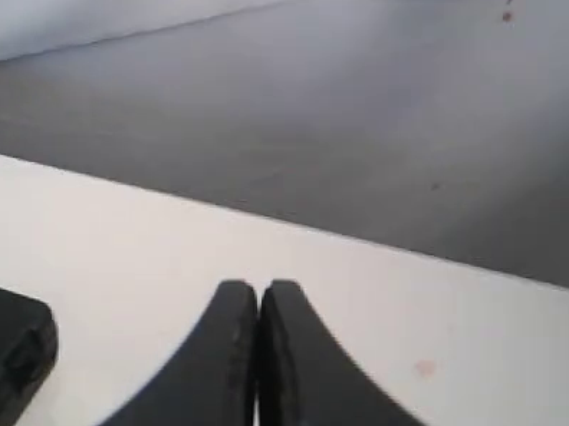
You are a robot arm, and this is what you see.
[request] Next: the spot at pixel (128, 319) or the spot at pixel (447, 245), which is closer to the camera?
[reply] spot at pixel (128, 319)
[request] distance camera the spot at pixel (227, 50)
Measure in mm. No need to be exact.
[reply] 896
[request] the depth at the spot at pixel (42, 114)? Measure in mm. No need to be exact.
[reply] 1009
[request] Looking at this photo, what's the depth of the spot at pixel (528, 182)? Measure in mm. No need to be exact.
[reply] 945
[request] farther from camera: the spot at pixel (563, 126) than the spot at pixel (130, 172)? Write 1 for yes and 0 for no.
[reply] 0
